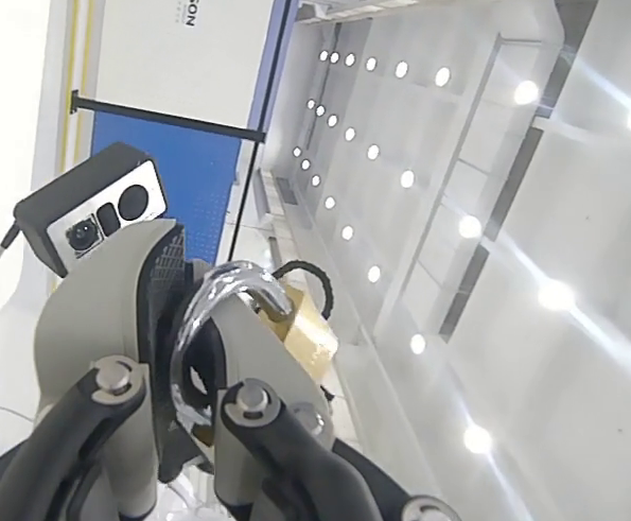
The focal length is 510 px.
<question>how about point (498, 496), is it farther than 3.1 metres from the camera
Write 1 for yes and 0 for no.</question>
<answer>1</answer>
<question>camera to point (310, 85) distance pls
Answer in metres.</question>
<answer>9.62</answer>
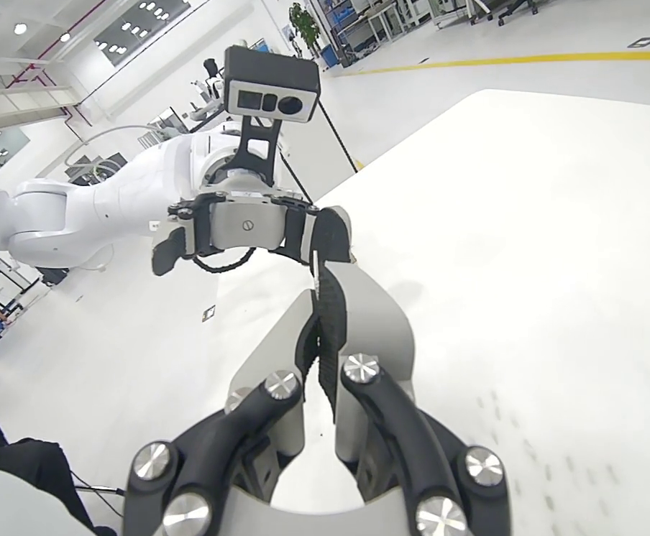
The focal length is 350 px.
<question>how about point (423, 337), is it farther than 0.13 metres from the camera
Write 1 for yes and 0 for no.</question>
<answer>1</answer>
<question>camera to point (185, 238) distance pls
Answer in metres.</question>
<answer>0.24</answer>
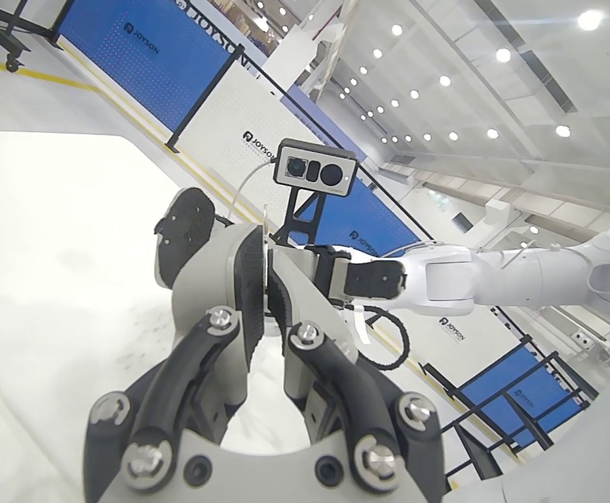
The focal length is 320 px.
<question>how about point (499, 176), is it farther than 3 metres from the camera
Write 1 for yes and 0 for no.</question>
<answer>1</answer>
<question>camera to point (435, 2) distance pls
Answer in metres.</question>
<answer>4.64</answer>
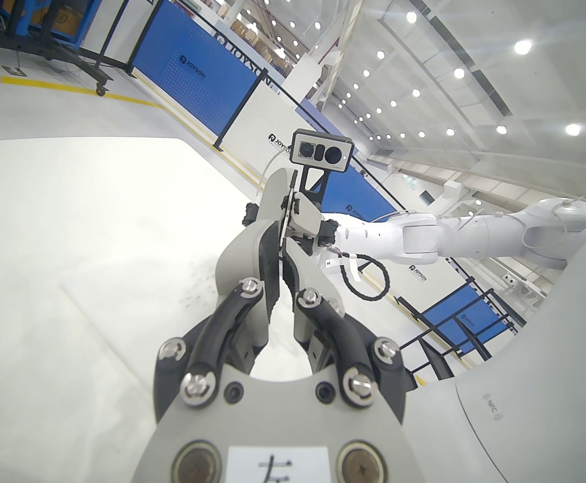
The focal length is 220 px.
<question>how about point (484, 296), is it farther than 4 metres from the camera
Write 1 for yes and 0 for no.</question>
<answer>0</answer>
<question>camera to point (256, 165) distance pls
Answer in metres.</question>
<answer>3.11</answer>
